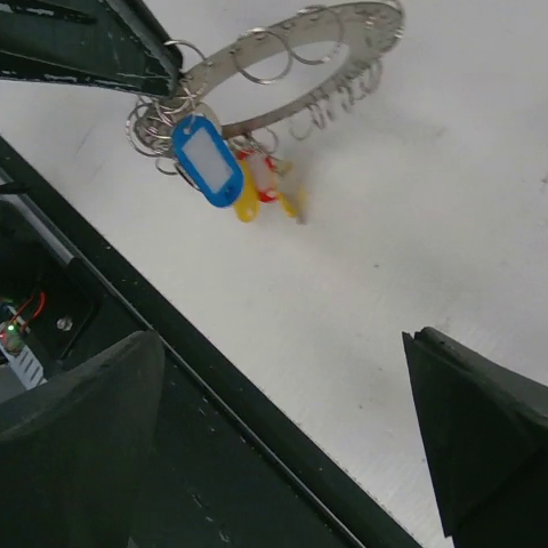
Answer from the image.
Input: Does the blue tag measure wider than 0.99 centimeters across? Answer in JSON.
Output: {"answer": true}
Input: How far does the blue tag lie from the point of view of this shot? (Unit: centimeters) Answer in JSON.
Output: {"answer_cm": 21.7}
